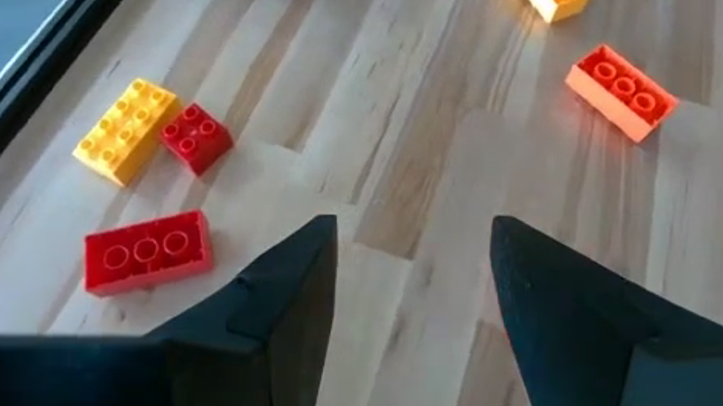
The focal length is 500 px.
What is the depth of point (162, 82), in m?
0.357
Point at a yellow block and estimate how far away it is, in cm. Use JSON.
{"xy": [124, 128], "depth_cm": 31.2}
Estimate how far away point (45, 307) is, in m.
0.282
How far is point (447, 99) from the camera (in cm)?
35.3
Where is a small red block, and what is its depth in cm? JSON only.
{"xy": [196, 135], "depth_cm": 31.5}
